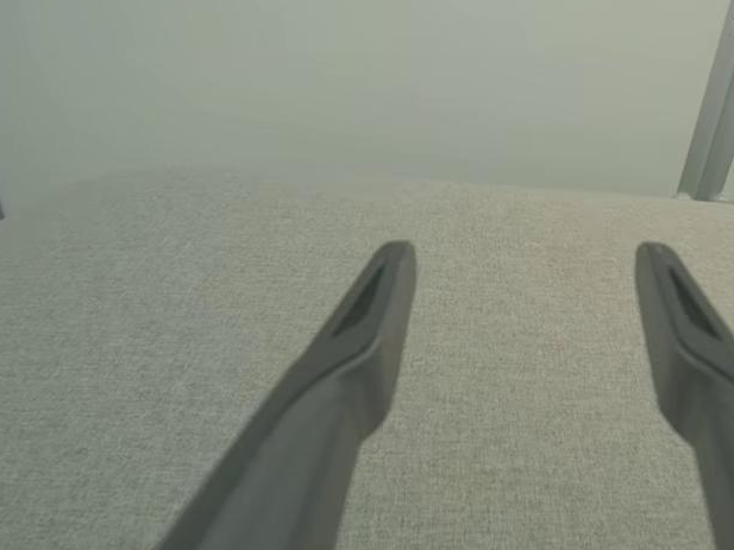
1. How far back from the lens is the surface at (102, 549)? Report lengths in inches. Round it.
About 9 inches from the camera.
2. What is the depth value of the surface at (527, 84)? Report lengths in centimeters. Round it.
Roughly 71 centimeters.
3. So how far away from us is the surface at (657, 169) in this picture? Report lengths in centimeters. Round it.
Looks like 73 centimeters.
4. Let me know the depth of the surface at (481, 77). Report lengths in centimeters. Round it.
Maybe 71 centimeters.
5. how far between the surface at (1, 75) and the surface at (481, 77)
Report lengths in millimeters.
Close to 612 millimeters.
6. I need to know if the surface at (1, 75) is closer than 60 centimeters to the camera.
No
